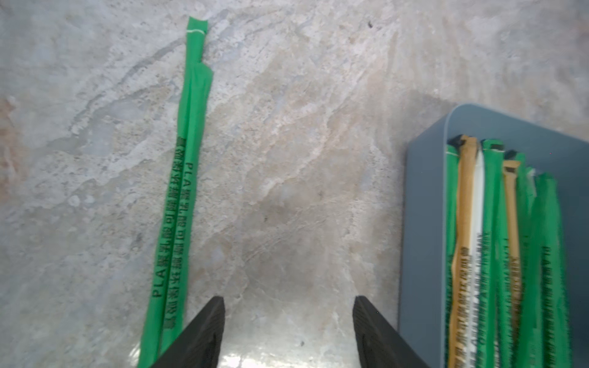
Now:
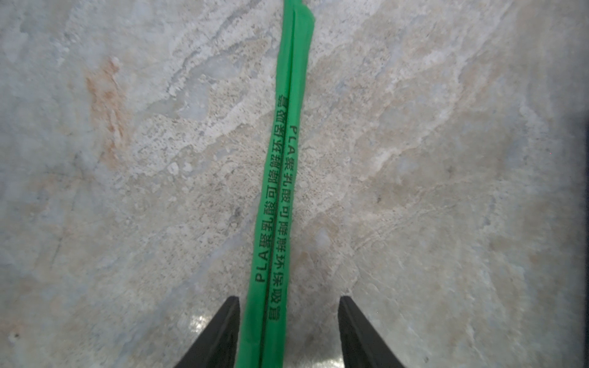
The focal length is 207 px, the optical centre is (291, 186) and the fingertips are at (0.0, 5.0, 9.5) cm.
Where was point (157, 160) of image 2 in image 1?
[56, 194]
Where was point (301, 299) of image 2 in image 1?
[198, 308]
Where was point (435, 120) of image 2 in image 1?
[309, 156]
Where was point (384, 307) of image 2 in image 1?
[269, 306]
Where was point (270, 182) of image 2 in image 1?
[168, 210]
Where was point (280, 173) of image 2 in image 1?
[177, 202]
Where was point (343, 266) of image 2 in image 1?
[235, 276]
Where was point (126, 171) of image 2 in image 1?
[21, 205]
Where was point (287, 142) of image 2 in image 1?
[183, 176]
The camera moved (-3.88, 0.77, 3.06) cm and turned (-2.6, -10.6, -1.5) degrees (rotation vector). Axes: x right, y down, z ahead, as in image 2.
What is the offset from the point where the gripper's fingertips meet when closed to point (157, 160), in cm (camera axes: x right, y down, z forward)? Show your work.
Match in image 1: (56, 194)
Lens distortion: small
Corrected for the turn = (56, 194) rotated by (2.6, 10.6, 1.5) degrees = (129, 179)
Disparity in x = 129 − 157 = -28 px
Pixels from centre = 129 − 291 = -162 px
Depth = (focal length × move right − pixels from centre × move ahead) ÷ disparity = (207 × (-3.88) − (-162) × 3.06) ÷ (-28) = (-803.16 − (-495.72)) ÷ (-28) = -307.44 ÷ (-28) = 11.0 cm
Right of the camera = (x − centre x) × depth ÷ focal length = (157 − 291) × 11.0 ÷ 207 = -7.1 cm
Down from the camera = (y − centre y) × depth ÷ focal length = (160 − 186) × 11.0 ÷ 207 = -1.4 cm
From the fingertips = (right, down, depth) − fingertips = (-7.1, -1.4, 11.0) − (0.0, 5.0, 9.5) = (-7.1, -6.4, 1.5) cm
Would the fingertips close on that exact spot? no
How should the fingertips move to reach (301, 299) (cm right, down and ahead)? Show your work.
Match in image 1: (198, 308)
Lens distortion: small
Corrected for the turn = (198, 308) rotated by (2.6, 10.6, 1.5) degrees = (240, 287)
Disparity in x = 240 − 301 = -61 px
Pixels from centre = 240 − 291 = -51 px
Depth = (focal length × move right − pixels from centre × move ahead) ÷ disparity = (207 × (-3.88) − (-51) × 3.06) ÷ (-61) = (-803.16 − (-156.06)) ÷ (-61) = -647.1 ÷ (-61) = 10.6 cm
Right of the camera ≈ 0.5 cm
Down from the camera ≈ 5.4 cm
From the fingertips = (right, down, depth) − fingertips = (0.5, 5.4, 10.6) − (0.0, 5.0, 9.5) = (0.5, 0.4, 1.1) cm
Would the fingertips close on that exact spot? maybe
